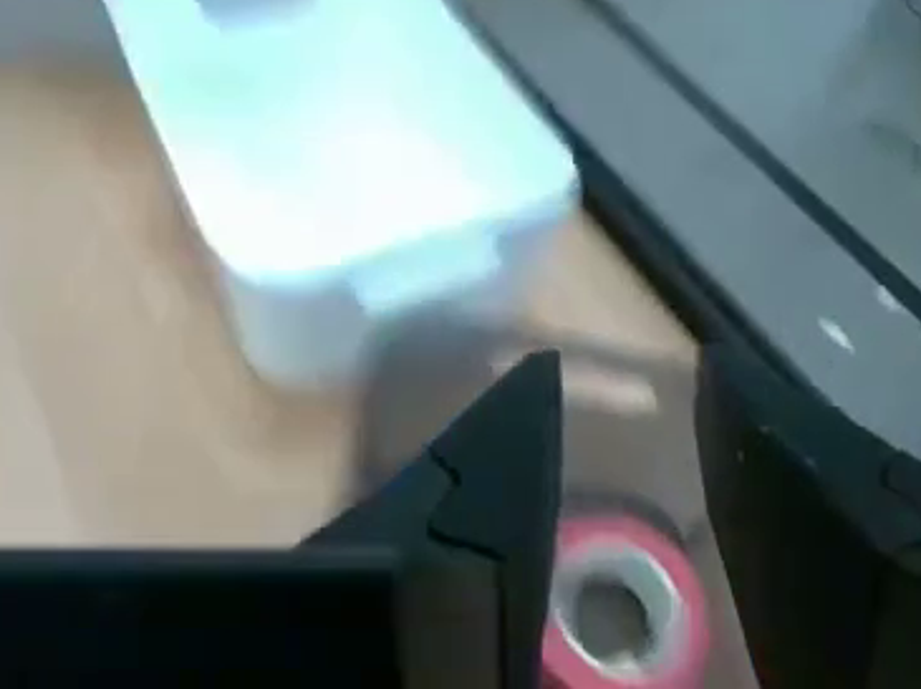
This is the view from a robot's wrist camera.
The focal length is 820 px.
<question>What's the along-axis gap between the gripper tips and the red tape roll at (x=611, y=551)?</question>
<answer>5.0 in</answer>
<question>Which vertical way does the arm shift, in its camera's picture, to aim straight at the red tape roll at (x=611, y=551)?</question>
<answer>Down</answer>
